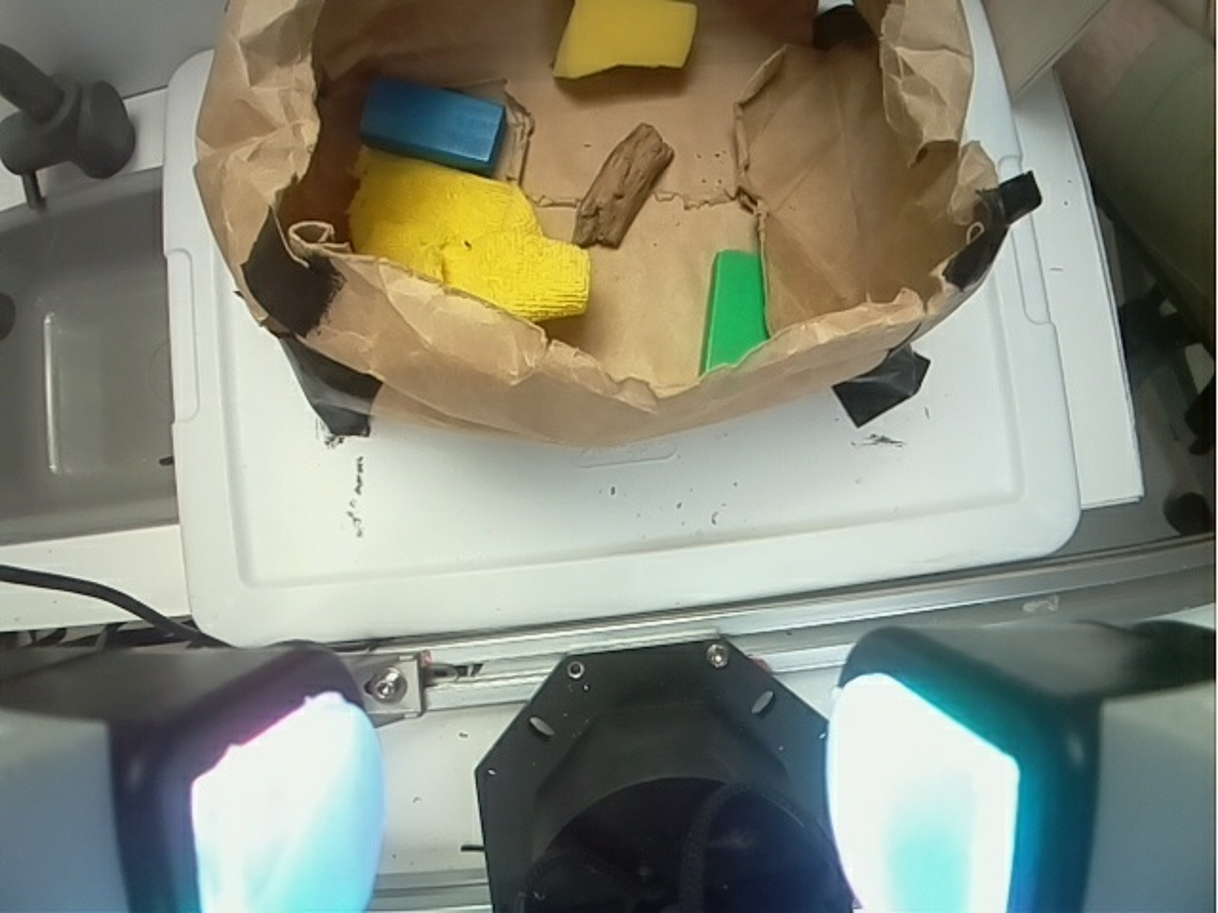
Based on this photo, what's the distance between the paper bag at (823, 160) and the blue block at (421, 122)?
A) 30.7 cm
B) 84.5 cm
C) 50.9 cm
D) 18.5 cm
D) 18.5 cm
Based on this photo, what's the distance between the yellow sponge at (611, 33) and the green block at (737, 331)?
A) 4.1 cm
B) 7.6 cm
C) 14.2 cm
C) 14.2 cm
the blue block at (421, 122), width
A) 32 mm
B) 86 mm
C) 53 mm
A) 32 mm
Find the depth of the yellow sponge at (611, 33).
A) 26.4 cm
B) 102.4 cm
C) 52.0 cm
A) 26.4 cm
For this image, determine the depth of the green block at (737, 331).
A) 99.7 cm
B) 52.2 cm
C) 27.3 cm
C) 27.3 cm
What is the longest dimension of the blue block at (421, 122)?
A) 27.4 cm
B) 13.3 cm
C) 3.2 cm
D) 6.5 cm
D) 6.5 cm
